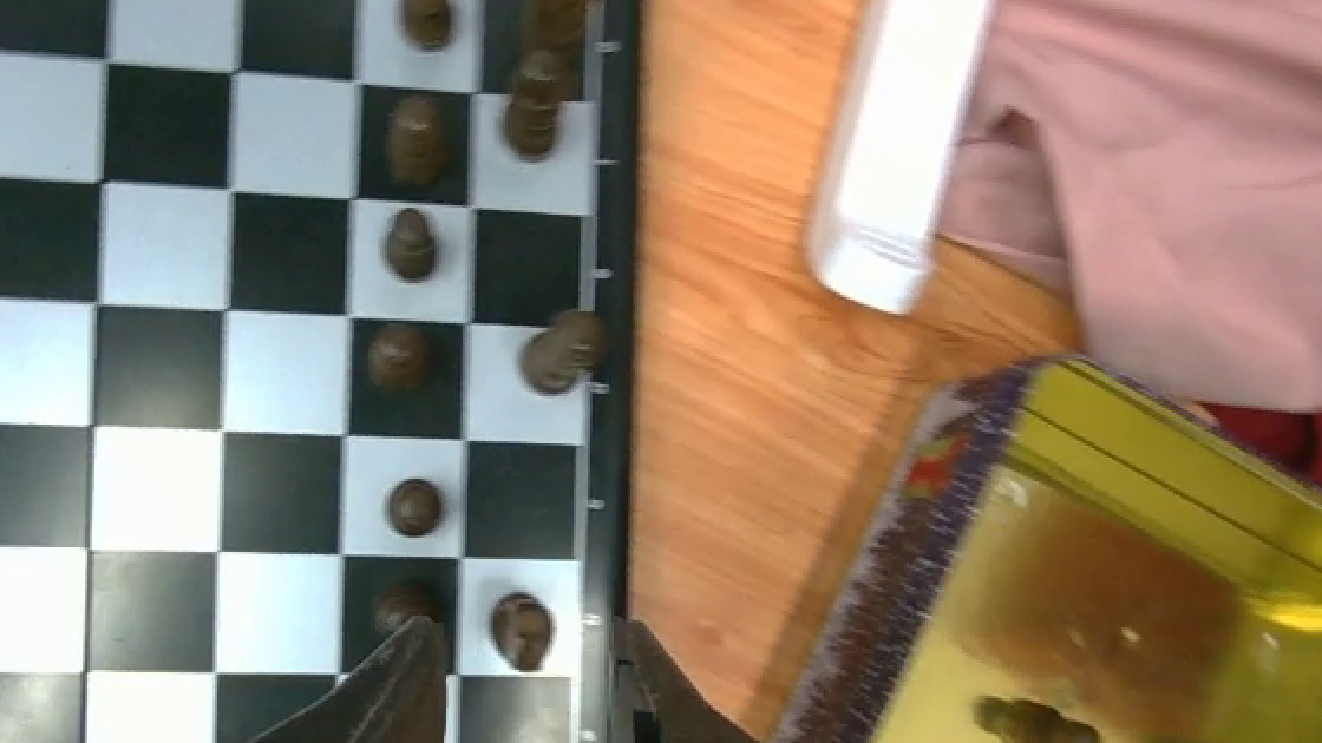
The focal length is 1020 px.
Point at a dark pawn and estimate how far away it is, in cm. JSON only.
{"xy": [522, 626], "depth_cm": 24.4}
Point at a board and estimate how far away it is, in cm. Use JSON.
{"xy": [86, 437], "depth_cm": 25.9}
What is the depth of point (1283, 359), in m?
0.299
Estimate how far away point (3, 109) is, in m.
0.256
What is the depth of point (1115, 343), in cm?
29.5
